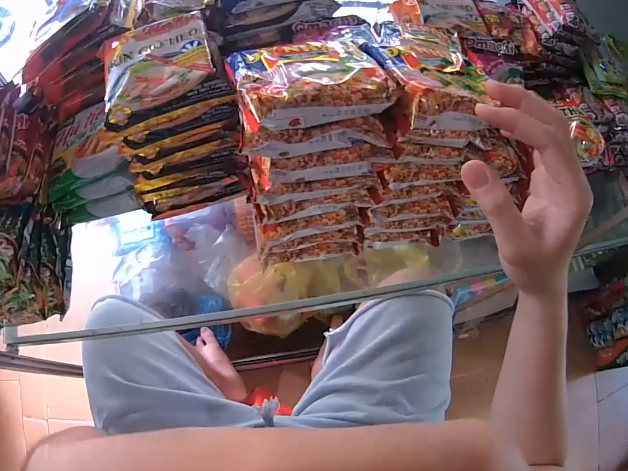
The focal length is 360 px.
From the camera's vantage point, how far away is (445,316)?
0.55 m

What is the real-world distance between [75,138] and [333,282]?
0.70 meters

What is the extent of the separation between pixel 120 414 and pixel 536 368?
0.51 meters

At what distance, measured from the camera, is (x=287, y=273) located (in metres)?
0.87

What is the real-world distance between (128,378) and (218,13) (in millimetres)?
502

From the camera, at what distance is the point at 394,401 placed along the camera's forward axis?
45.6 cm

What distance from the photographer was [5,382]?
34.76 inches

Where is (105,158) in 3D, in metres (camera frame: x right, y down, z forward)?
(-0.256, -0.103, 0.391)

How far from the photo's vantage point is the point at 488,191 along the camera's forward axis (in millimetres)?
200

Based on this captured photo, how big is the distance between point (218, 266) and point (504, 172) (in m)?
0.73

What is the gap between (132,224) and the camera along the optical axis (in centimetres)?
96.7

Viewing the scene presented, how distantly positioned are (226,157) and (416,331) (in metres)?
0.35

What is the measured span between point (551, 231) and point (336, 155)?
19.1 centimetres

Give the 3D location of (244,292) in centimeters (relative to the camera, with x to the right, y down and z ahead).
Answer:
(-16.8, 13.6, 85.4)

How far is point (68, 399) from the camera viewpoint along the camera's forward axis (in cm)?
93.0

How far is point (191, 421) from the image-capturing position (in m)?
0.43

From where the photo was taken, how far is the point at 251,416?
44.7 centimetres

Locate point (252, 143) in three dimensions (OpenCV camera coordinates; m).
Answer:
(-0.045, -0.071, 0.269)
